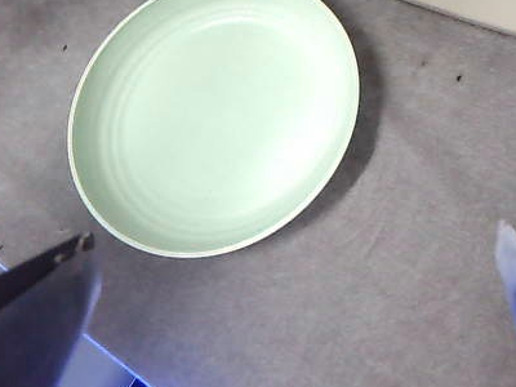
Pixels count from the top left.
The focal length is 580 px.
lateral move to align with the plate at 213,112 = Left 6 centimeters
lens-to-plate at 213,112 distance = 39 centimeters
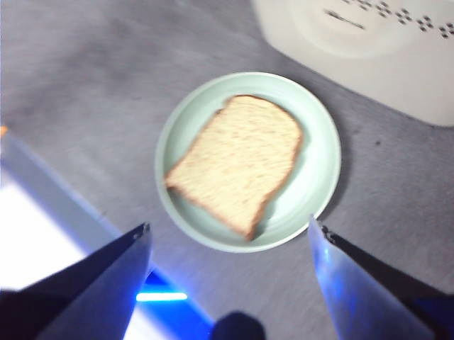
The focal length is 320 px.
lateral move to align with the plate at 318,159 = Right 9 centimeters
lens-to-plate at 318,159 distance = 34 centimeters
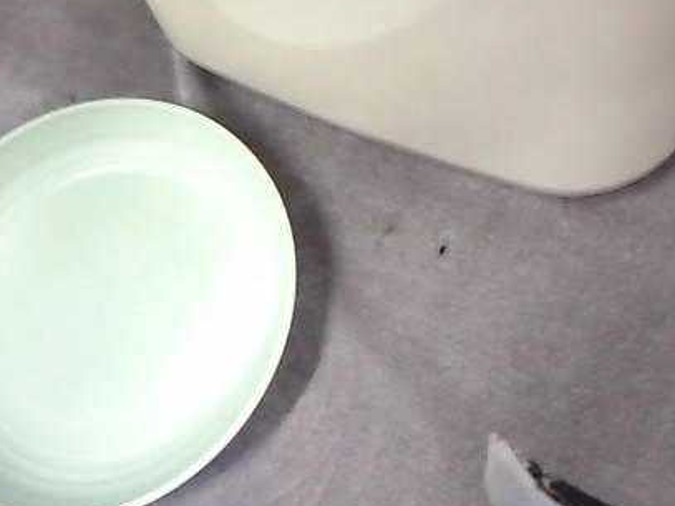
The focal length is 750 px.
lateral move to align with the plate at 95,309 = Left 7 centimeters
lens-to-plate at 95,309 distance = 35 centimeters
